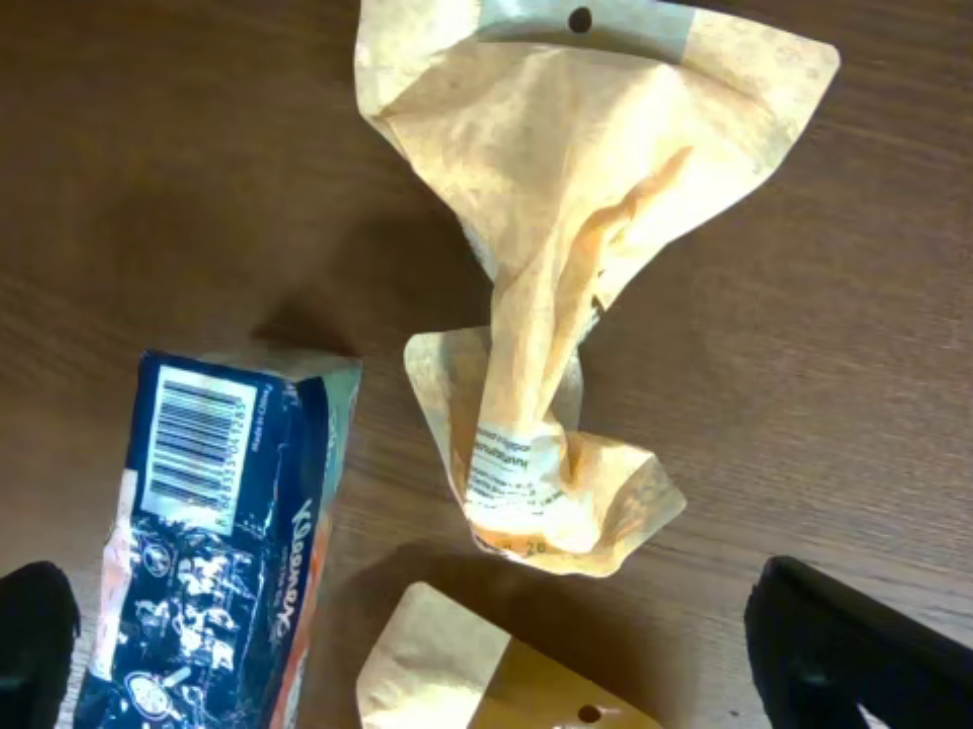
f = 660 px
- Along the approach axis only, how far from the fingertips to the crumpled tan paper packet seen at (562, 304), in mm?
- 111 mm
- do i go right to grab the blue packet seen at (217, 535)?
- no
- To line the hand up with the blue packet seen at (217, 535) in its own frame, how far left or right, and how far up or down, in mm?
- left by 63 mm and down by 59 mm
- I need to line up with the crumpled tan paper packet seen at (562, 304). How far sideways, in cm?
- right by 3.9 cm
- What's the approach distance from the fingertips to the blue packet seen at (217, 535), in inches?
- 3.2 in
